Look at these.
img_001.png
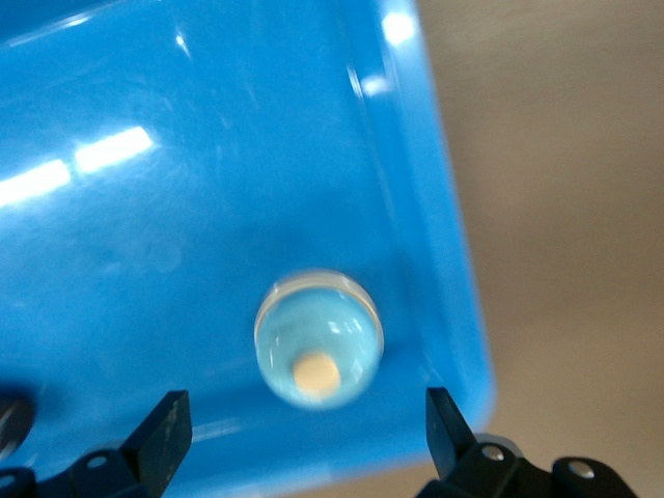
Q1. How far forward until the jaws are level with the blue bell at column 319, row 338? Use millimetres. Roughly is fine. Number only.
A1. 18

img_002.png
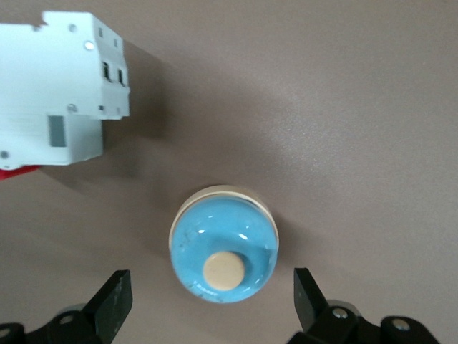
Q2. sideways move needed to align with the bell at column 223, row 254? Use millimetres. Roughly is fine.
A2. 7 right

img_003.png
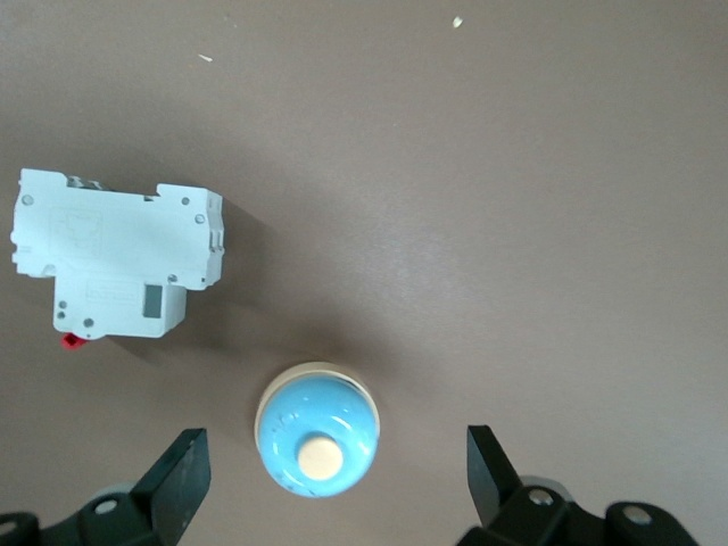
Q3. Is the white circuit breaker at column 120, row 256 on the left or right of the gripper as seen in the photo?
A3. left

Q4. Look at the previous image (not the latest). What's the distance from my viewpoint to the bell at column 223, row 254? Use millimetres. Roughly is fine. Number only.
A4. 134

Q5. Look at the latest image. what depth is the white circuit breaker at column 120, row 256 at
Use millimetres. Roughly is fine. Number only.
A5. 182

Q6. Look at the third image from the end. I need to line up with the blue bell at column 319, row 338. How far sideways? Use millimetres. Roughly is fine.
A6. 4 right

